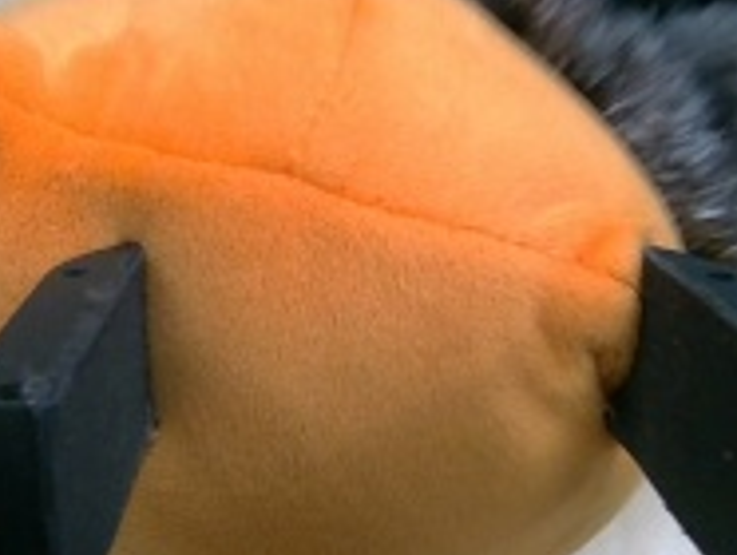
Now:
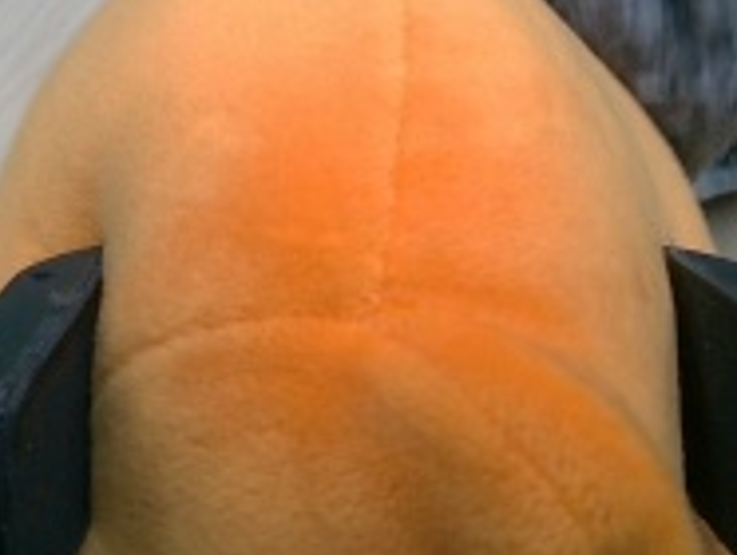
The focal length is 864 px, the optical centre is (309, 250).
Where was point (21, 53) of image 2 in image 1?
hidden
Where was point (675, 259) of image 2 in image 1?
on the gripper
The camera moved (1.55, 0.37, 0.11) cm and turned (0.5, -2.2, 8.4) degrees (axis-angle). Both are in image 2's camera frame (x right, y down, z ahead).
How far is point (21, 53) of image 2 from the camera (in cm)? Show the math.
Match in image 1: hidden, so can't triangulate
Estimated depth ≈ 30.3 cm
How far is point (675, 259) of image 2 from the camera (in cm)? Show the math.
Match in image 1: it moves with the camera, so can't triangulate
Estimated depth ≈ 9.4 cm
